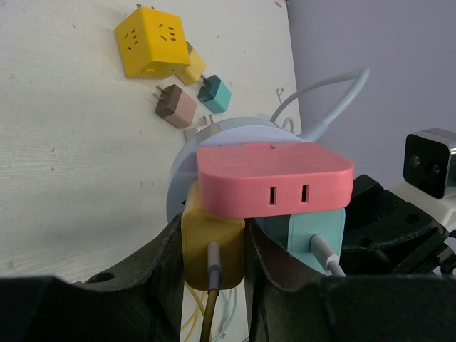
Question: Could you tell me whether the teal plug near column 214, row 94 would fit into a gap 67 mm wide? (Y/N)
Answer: Y

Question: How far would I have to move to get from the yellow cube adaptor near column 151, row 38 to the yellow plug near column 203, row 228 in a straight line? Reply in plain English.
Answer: The vector from the yellow cube adaptor near column 151, row 38 to the yellow plug near column 203, row 228 has a length of 257 mm.

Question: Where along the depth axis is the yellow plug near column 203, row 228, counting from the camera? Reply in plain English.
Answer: The range from the camera to the yellow plug near column 203, row 228 is 118 mm.

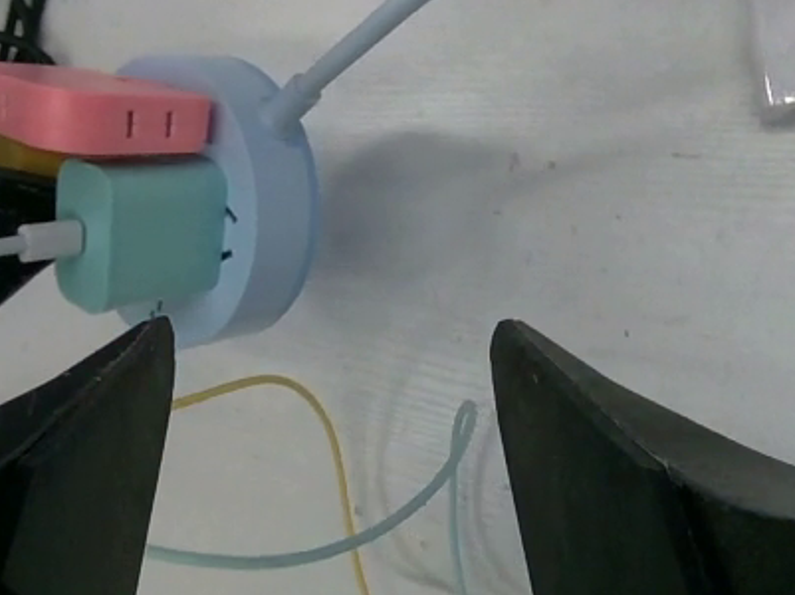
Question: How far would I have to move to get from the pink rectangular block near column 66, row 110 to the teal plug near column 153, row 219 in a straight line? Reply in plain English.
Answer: The vector from the pink rectangular block near column 66, row 110 to the teal plug near column 153, row 219 has a length of 39 mm.

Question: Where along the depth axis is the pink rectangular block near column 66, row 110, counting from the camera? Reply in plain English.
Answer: The range from the camera to the pink rectangular block near column 66, row 110 is 196 mm.

